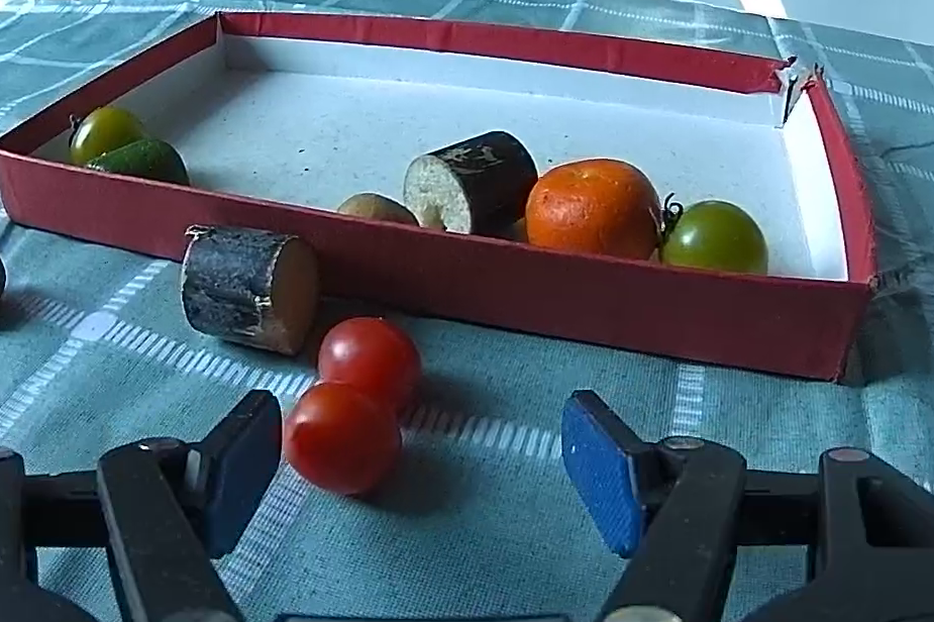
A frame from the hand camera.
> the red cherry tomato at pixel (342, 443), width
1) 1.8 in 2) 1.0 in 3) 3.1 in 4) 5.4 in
2
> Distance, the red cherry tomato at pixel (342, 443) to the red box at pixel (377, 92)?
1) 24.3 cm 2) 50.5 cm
1
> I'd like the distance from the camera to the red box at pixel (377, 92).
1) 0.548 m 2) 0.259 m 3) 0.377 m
3
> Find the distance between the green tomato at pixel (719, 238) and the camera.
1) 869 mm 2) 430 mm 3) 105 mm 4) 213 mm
4
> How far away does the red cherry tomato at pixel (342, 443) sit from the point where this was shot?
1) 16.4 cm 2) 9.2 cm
1
